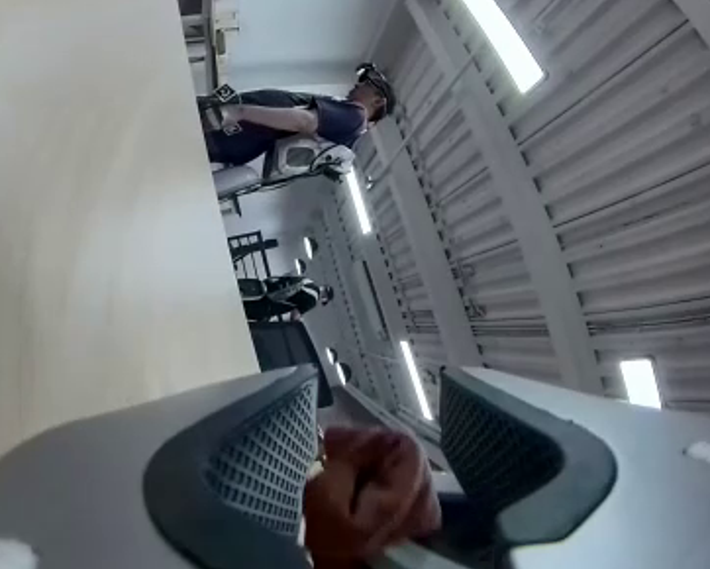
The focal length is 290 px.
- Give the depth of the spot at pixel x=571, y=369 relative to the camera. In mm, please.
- 2082 millimeters
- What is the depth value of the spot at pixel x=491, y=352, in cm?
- 341.9 centimeters
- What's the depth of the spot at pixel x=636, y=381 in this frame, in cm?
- 125.5 centimeters
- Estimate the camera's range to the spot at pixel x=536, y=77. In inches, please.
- 48.2 inches
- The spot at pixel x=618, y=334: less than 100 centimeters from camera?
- no
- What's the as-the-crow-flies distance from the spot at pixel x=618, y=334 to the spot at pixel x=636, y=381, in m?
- 0.742 meters
